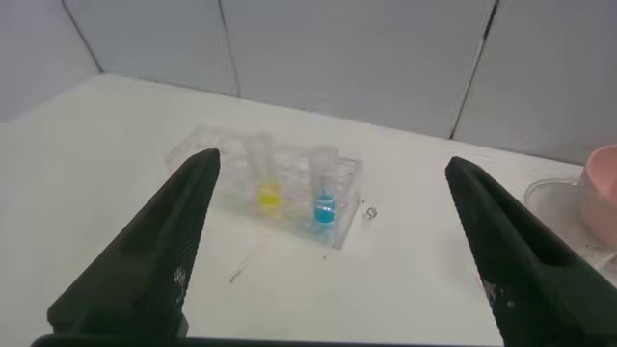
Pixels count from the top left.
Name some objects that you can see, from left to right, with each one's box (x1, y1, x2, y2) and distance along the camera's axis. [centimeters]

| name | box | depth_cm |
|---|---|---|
| tube with yellow liquid | [245, 133, 283, 218] | 51.0 |
| clear round dish | [523, 178, 617, 287] | 40.2 |
| pink cup | [580, 145, 617, 248] | 37.4 |

